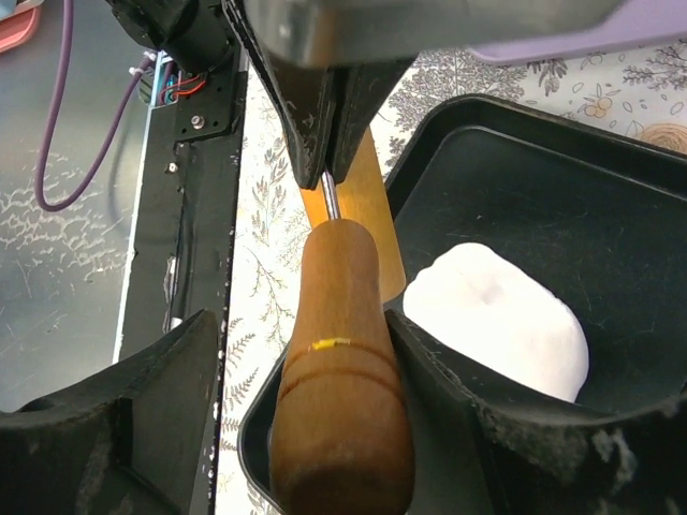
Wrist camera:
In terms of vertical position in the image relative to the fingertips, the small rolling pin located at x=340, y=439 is further down.
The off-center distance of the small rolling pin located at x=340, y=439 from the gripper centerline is 0.3 in right.
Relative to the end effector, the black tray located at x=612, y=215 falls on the right.
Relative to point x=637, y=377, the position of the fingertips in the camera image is higher.
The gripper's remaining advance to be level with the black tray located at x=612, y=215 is 5.7 in.
